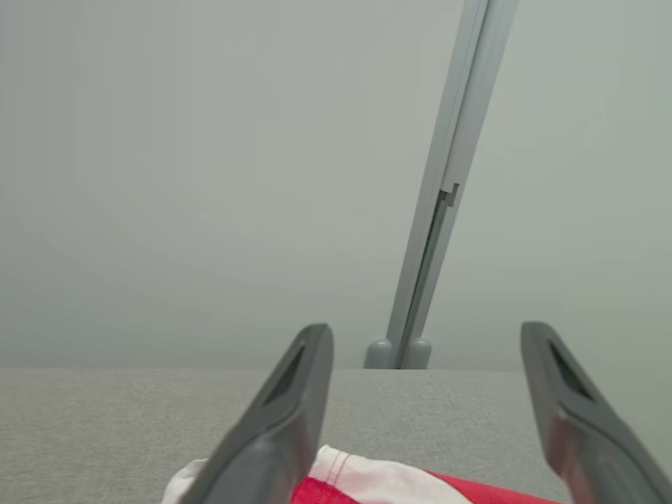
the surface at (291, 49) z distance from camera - 56.3 cm
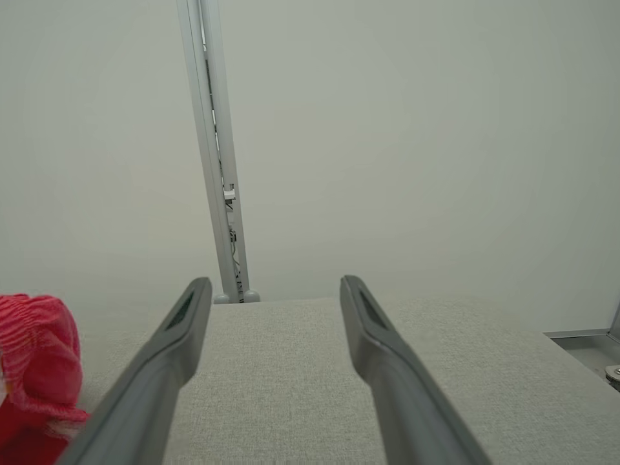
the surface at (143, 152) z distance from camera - 62.6 cm
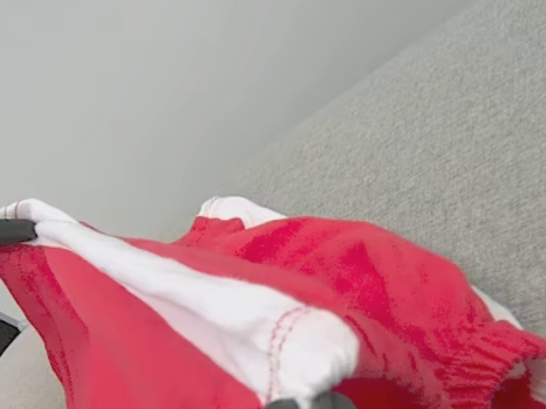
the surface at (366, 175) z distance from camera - 34.1 cm
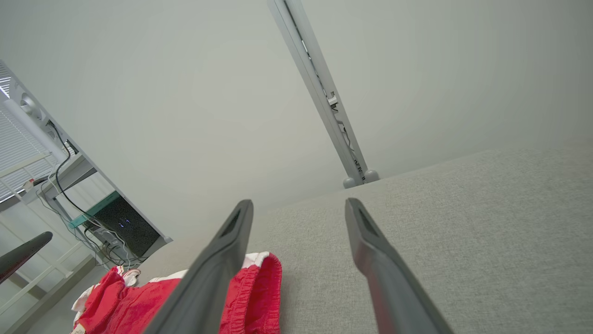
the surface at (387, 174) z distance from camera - 69.8 cm
